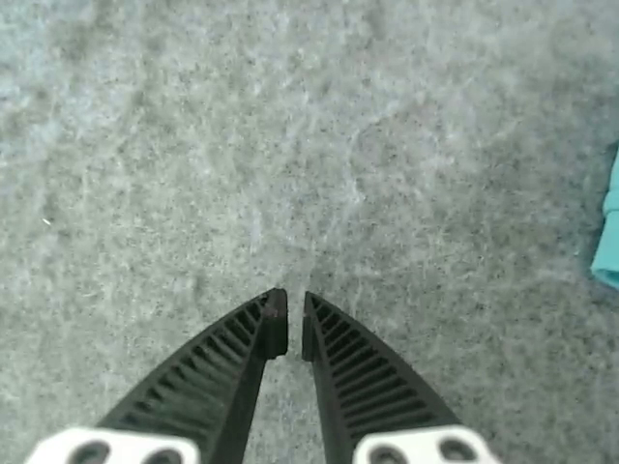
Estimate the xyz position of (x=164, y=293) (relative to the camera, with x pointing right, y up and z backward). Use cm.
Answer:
(-4.9, -2.0, -14.1)

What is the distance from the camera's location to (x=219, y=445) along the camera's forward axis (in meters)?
0.07

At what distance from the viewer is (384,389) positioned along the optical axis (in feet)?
0.30

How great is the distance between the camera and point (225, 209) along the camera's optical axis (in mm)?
143

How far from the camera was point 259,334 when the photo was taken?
110mm

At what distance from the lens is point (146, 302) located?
140 millimetres

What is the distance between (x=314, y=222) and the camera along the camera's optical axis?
0.462 feet

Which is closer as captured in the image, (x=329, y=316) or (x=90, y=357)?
(x=329, y=316)

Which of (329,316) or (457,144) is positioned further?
(457,144)

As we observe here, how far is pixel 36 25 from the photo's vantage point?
15.1 cm

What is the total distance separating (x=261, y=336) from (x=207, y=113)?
78mm

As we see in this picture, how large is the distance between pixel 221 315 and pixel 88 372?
46 mm

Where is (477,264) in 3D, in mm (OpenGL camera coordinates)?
(50, -10, -138)

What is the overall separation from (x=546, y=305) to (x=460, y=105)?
69 millimetres

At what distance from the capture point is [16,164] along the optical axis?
146mm

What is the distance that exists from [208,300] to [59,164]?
6.8cm

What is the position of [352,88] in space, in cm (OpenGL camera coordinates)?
(1.1, 4.8, -14.5)

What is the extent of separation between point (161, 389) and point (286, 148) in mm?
85

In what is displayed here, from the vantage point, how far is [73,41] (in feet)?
0.49

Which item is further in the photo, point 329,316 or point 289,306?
point 289,306

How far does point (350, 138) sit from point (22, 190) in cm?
11.0
